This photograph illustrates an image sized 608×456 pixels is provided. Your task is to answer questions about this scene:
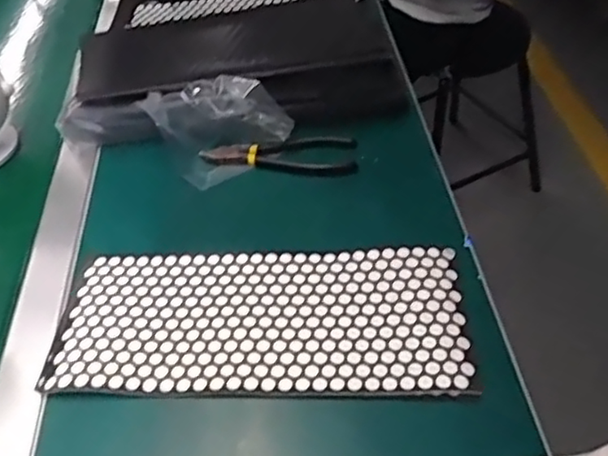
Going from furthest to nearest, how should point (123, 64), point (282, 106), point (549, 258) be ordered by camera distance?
point (549, 258)
point (123, 64)
point (282, 106)

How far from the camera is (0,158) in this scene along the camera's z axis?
0.697 metres

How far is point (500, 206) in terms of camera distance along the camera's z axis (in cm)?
166.3

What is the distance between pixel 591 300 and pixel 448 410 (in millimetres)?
1508

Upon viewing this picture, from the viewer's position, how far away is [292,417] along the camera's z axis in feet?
1.484

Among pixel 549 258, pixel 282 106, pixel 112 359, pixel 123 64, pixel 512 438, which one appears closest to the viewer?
pixel 512 438

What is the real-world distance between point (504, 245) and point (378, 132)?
1.216 meters

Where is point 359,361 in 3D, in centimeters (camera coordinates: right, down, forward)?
(4.1, 9.8, 48.0)

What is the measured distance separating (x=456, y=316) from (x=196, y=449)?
21.5 cm

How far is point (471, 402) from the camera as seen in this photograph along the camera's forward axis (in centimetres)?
45.7

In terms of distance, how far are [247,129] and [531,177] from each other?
1.138 meters

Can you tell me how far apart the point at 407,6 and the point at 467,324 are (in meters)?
0.839

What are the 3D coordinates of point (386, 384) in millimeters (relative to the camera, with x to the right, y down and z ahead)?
(59, 112, 468)

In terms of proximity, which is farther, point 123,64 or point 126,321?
point 123,64

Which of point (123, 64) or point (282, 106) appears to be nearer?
point (282, 106)

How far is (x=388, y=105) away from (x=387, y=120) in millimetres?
22

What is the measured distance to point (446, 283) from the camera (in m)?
0.520

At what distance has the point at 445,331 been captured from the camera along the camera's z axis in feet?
1.608

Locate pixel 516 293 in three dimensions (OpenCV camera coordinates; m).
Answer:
(0.604, 0.186, 1.847)

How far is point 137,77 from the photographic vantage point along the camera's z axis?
0.906 m

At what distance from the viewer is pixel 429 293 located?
1.686 feet

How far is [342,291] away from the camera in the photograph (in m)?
0.524

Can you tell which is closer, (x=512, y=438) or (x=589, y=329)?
(x=512, y=438)
